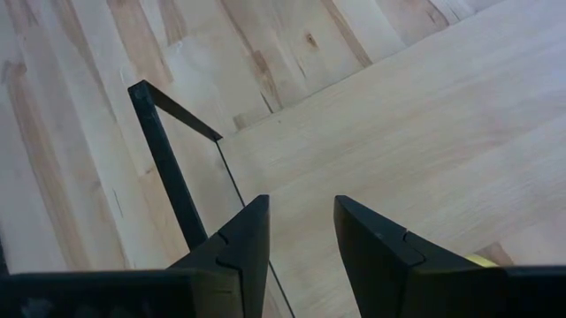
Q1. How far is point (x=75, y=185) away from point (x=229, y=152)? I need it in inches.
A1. around 8.4 inches

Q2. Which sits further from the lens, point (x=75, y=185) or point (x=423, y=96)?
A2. point (x=75, y=185)

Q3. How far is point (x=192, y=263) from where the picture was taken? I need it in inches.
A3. around 2.3 inches

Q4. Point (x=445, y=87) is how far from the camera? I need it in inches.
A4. around 11.0 inches

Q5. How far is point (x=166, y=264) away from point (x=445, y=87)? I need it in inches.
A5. around 13.7 inches

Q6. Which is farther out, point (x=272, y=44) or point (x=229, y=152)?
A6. point (x=272, y=44)

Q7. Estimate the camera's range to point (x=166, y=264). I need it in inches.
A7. around 12.8 inches

